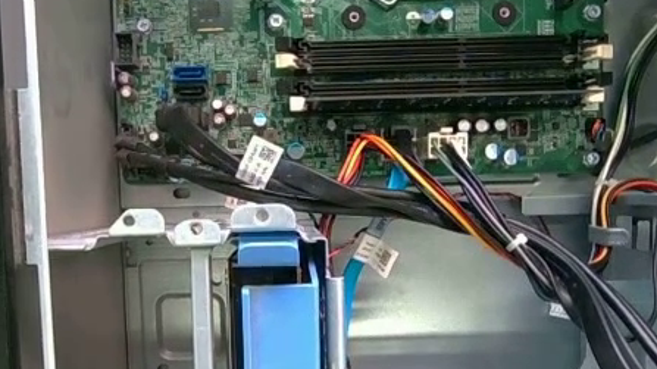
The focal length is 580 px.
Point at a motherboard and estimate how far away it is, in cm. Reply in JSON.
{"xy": [318, 15], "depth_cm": 28.8}
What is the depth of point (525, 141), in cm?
29.1
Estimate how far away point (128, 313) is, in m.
0.314
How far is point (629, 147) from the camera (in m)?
0.296
